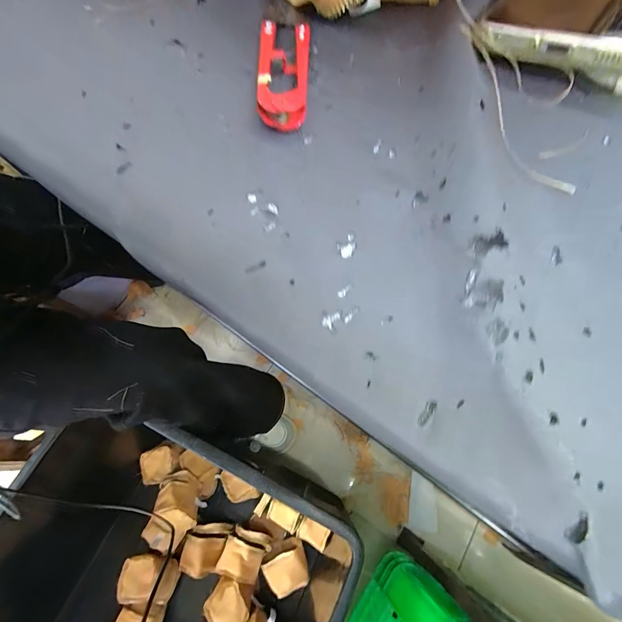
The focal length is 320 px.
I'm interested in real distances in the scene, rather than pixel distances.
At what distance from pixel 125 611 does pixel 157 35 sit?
2.991 ft

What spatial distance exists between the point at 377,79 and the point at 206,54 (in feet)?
0.28

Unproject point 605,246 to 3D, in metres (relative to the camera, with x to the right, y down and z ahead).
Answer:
(0.105, -0.023, 0.116)

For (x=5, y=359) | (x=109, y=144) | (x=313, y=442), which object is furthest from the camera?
(x=313, y=442)

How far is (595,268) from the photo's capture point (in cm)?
11.3

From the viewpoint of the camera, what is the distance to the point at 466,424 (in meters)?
0.09

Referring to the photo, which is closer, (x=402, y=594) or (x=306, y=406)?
(x=402, y=594)

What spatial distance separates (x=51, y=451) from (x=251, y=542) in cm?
46.3

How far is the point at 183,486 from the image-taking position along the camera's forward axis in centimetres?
68.4

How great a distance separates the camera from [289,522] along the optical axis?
0.67 m

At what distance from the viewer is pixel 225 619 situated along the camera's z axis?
0.62 m

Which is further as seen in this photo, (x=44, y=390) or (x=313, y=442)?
(x=313, y=442)

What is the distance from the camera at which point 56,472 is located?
684 mm

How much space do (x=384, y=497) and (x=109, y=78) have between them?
2.824 feet

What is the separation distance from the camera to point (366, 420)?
0.347 feet

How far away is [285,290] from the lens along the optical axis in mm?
111

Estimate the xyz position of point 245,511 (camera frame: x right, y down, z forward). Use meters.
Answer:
(-0.149, 0.458, 0.742)

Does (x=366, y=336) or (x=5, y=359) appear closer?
(x=366, y=336)

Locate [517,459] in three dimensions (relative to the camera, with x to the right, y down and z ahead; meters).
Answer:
(0.054, 0.039, 0.085)

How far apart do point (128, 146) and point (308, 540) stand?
0.76m

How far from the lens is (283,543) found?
718 mm

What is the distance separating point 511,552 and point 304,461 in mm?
493

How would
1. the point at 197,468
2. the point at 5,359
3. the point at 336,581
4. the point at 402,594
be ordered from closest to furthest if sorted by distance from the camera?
the point at 5,359 → the point at 402,594 → the point at 336,581 → the point at 197,468
